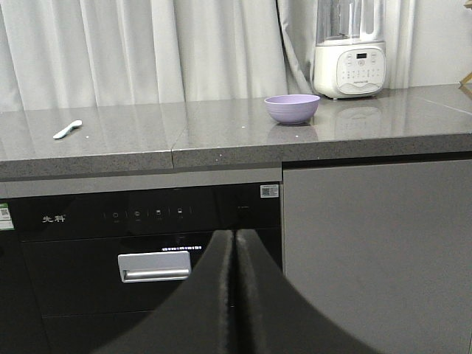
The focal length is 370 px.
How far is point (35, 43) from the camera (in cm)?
132.0
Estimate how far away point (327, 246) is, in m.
0.84
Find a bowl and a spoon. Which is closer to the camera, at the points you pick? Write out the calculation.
Bowl: pixel (287, 108), depth: about 85.2 cm
Spoon: pixel (77, 123), depth: about 102.9 cm
Compare the depths: 85.2 < 102.9
Answer: bowl
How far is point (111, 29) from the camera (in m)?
1.30
